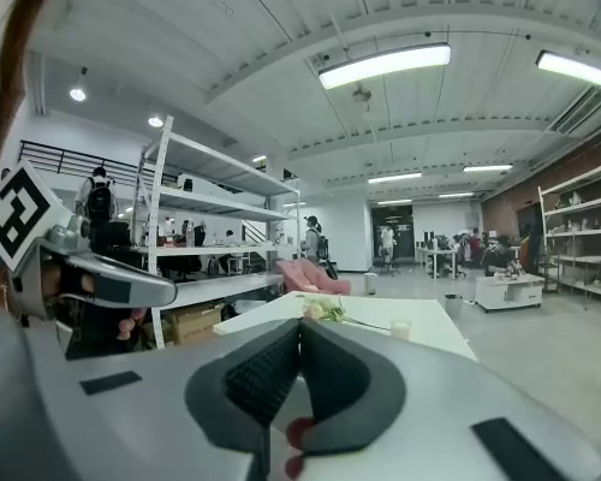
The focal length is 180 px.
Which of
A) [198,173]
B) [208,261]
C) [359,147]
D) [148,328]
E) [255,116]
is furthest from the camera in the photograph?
[208,261]

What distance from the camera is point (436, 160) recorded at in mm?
3271

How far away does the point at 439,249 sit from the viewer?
4.03 meters

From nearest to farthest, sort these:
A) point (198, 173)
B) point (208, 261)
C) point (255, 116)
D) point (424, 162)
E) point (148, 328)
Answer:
point (148, 328) → point (198, 173) → point (255, 116) → point (424, 162) → point (208, 261)

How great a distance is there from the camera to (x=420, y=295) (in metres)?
2.86

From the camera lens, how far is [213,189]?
4729mm

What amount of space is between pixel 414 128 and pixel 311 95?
5.616ft

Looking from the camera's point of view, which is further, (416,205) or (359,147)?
(416,205)

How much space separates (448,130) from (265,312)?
338.4 centimetres

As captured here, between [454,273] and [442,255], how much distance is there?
0.58 m

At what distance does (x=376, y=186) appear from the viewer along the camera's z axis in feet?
14.68

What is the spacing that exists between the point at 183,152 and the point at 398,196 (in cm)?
492.5

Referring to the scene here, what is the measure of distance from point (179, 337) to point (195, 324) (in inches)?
6.10

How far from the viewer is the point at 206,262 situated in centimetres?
438.3

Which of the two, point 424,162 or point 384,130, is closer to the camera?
point 384,130

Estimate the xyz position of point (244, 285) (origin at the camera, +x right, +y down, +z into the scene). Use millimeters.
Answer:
(-576, 470, 1804)

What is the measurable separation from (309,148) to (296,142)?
29.5 cm

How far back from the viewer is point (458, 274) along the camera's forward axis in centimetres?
376.1

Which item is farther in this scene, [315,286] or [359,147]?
[359,147]

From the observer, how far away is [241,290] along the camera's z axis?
1654mm

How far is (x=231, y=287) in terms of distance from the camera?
5.390 ft

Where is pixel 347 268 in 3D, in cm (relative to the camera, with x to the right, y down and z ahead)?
(126.2, 75.9, 471.0)

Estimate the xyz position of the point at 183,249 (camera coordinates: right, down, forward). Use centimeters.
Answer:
(-84.0, 7.4, 116.5)
